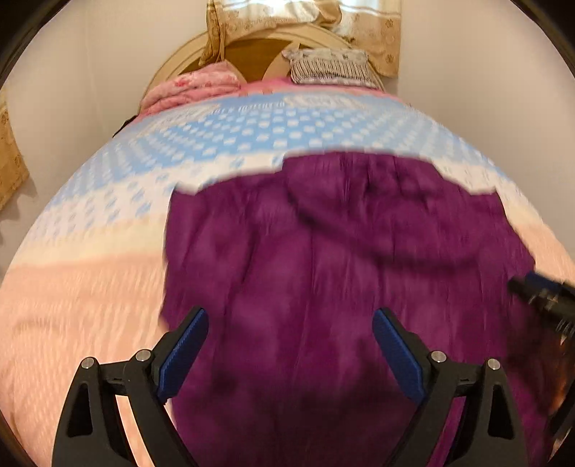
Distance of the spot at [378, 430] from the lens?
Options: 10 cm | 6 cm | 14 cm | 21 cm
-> 10 cm
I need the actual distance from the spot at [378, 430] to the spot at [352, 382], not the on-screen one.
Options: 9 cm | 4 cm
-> 4 cm
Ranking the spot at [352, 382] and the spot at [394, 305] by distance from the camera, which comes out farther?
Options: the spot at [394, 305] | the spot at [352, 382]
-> the spot at [394, 305]
